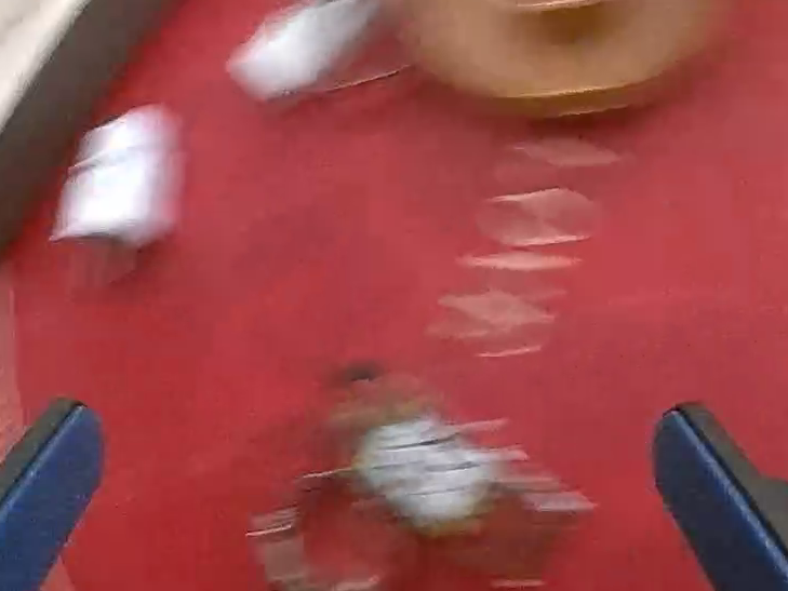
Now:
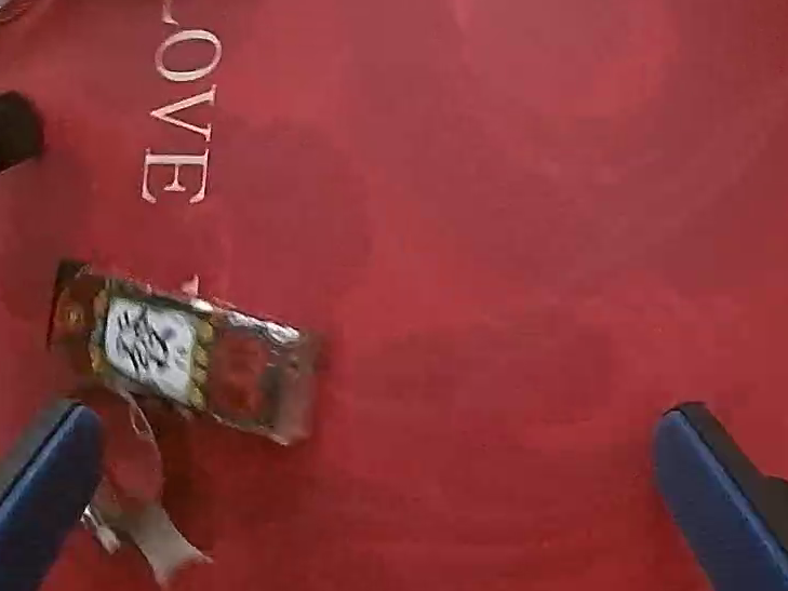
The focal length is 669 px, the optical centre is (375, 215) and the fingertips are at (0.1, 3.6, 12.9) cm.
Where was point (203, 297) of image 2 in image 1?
[476, 444]
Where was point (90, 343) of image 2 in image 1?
[346, 442]
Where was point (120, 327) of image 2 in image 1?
[382, 441]
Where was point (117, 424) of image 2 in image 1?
[344, 519]
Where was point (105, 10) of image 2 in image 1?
[445, 131]
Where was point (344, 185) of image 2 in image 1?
[637, 394]
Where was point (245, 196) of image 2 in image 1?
[546, 370]
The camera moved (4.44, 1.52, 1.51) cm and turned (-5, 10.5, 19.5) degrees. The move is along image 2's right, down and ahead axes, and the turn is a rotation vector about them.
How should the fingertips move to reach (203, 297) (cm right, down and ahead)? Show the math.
Same point in image 1: (476, 444)
Lens distortion: small
With the camera's turn undone = (476, 444) rotated by (5, -10.5, -19.5) degrees = (412, 353)
Parallax in x = 412 - 203 = 209 px
Pixels from centre = 412 - 375 = 37 px
Depth = (focal length * move right - pixels from centre * move ahead) / parallax = (669 * 4.44 - 37 * 1.51) / 209 = (2970.36 - 55.87) / 209 = 2914.49 / 209 = 13.9 cm
Right of the camera: about -3.7 cm
Down from the camera: about 1.8 cm
Offset = (right, down, depth) - fingertips = (-3.7, 1.8, 13.9) - (0.1, 3.6, 12.9) = (-3.8, -1.8, 1.0) cm
Is that point where the fingertips would close? maybe
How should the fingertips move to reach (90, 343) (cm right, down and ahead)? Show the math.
Same point in image 1: (346, 442)
Lens distortion: too large to triangulate
Depth by eye: about 13.8 cm
Right of the camera: about -6.4 cm
Down from the camera: about 2.9 cm
Offset = (right, down, depth) - fingertips = (-6.4, 2.9, 13.8) - (0.1, 3.6, 12.9) = (-6.5, -0.7, 0.9) cm
Is that point where the fingertips would close? no
